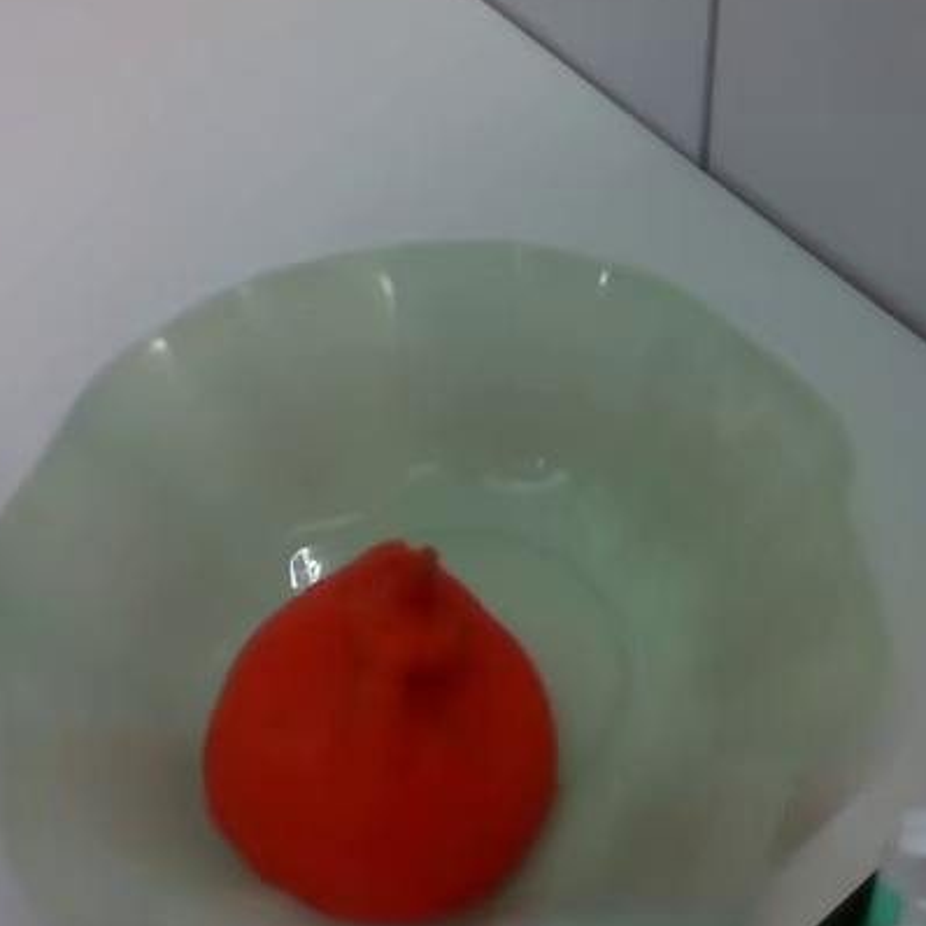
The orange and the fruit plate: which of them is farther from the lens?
fruit plate
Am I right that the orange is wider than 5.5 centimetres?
yep
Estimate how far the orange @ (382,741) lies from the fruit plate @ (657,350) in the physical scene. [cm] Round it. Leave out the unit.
15
